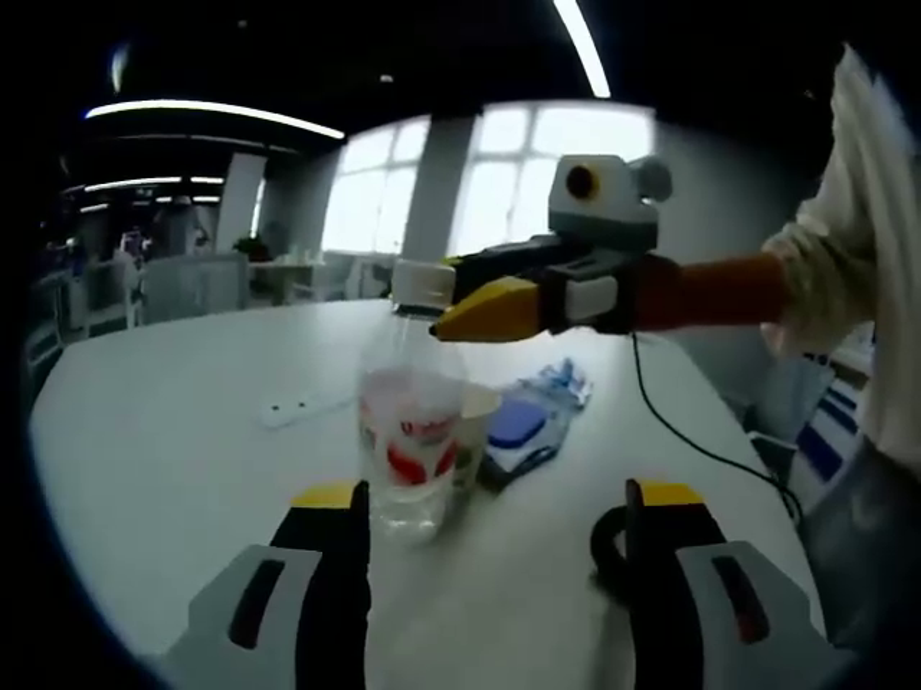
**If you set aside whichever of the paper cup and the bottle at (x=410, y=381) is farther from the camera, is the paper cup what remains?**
no

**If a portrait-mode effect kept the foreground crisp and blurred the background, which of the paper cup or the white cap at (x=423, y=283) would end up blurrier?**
the paper cup

